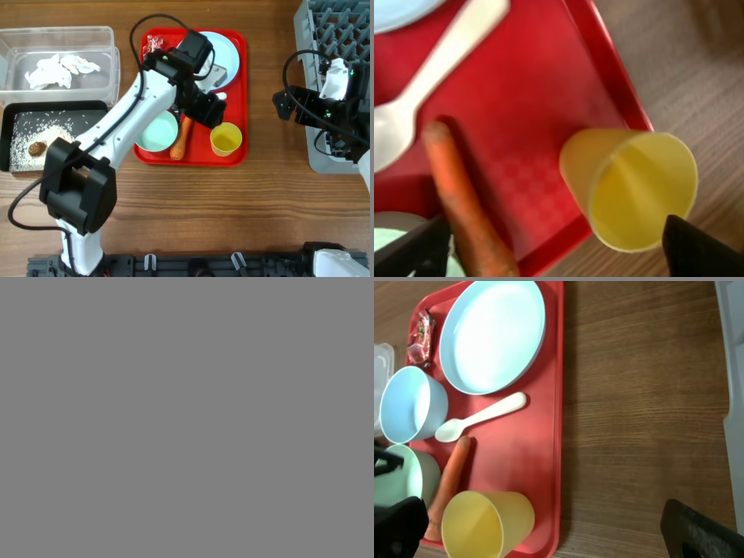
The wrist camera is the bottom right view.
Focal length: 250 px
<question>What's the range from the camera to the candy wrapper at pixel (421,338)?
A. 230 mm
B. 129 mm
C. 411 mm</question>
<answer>C.</answer>
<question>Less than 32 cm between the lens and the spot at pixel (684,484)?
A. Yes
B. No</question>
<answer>A.</answer>
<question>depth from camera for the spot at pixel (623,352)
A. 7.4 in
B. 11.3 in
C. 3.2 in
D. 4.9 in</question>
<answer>B.</answer>
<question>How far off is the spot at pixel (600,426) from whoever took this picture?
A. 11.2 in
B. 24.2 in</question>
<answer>A.</answer>
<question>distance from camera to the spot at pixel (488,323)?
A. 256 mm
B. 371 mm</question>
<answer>B.</answer>
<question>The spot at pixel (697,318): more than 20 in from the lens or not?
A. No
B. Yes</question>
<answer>A.</answer>
